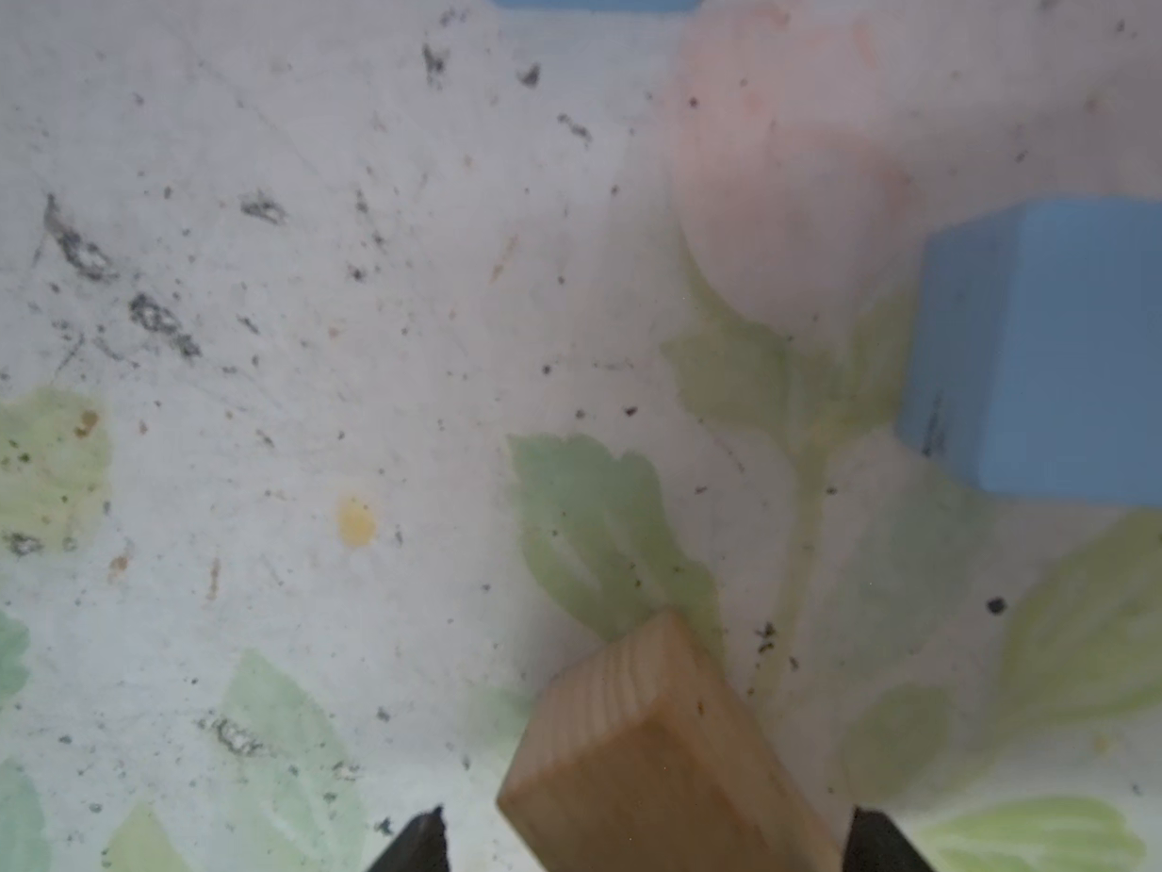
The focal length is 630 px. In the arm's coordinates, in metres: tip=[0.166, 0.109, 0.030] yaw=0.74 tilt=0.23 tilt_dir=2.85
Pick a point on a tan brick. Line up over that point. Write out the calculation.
Tan brick: at (679, 820)
Where the gripper would land: (640, 847)
Error right in the image: about 0.006 m
Error up in the image: about 0.011 m
Image right, in the arm's axes = (cos(yaw), sin(yaw)) = (cos(0.74), sin(0.74)) = (0.738, 0.674)
Image up, in the arm's axes = (-sin(yaw), cos(yaw)) = (-0.674, 0.738)
Move = error right * image right + error up * image up = 0.006 * (0.738, 0.674) + 0.011 * (-0.674, 0.738) = (-0.003, 0.012) m
Target = tip + move = (0.166, 0.109) + (-0.003, 0.012) = (0.163, 0.121) m
Length of the move = sqrt((-0.003)^2 + 0.012^2) = 0.012 m
Lined up to begin with (within 0.02 m)? 0.012 < 0.02, so yes
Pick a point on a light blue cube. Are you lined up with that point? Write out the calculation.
Light blue cube: at (1120, 349)
Where the gripper would land: (640, 847)
Error right in the image: about 0.052 m
Error up in the image: about 0.069 m
Image right, in the arm's axes = (cos(yaw), sin(yaw)) = (cos(0.74), sin(0.74)) = (0.738, 0.674)
Image up, in the arm's axes = (-sin(yaw), cos(yaw)) = (-0.674, 0.738)
Move = error right * image right + error up * image up = 0.052 * (0.738, 0.674) + 0.069 * (-0.674, 0.738) = (-0.008, 0.086) m
Target = tip + move = (0.166, 0.109) + (-0.008, 0.086) = (0.158, 0.195) m
Length of the move = sqrt((-0.008)^2 + 0.086^2) = 0.086 m
Lined up (within 0.02 m)? 0.086 >= 0.02, so no
